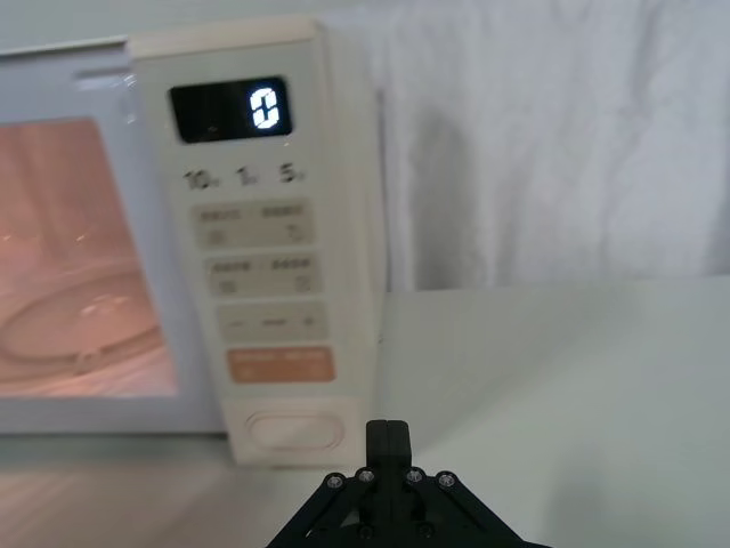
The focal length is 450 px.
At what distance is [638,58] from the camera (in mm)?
473

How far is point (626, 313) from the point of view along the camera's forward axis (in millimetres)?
435

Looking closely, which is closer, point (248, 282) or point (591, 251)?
point (248, 282)

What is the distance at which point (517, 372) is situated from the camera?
0.367m

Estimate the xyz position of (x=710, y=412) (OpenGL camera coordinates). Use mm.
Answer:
(239, -94, -308)

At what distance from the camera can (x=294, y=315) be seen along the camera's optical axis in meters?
0.231

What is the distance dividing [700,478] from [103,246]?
60.3 centimetres

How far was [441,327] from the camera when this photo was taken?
44.0 centimetres

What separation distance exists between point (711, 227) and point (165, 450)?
2.048ft

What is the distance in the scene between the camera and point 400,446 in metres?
0.148

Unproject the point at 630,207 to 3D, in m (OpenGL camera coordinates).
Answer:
(0.318, 0.083, -0.533)

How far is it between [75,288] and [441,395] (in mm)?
400

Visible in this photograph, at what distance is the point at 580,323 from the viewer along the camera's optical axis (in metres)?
0.426

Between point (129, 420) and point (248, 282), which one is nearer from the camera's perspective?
point (248, 282)

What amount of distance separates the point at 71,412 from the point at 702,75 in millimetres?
660

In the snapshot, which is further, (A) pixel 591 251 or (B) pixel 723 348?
(A) pixel 591 251

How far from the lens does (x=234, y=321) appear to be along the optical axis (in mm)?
235
